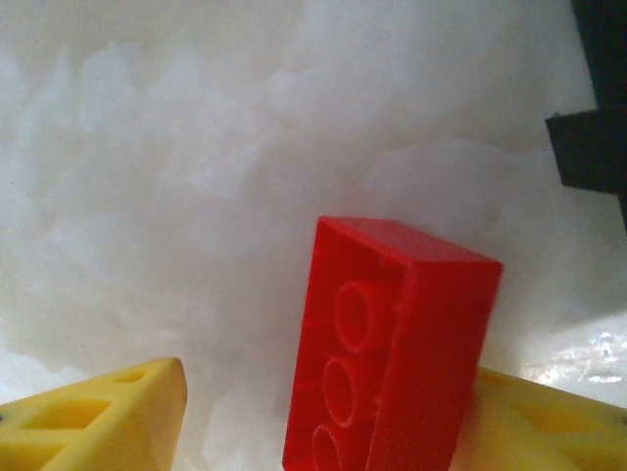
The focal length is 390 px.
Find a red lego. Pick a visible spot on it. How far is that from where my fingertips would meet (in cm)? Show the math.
Where the fingertips would meet: at (310, 379), depth ≈ 9.4 cm
Red lego: at (399, 328), depth ≈ 5.8 cm
Forward = object depth - fingertip depth = 5.8 - 9.4 = -3.6 cm
Right of the fingertips ≈ 1.3 cm
Down from the fingertips ≈ -2.1 cm
Total distance = sqrt(forward^2 + right^2 + down^2) = sqrt((-3.6)^2 + 1.3^2 + (-2.1)^2) = 4.4 cm
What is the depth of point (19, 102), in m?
0.098
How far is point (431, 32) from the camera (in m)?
0.079
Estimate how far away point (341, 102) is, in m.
0.085
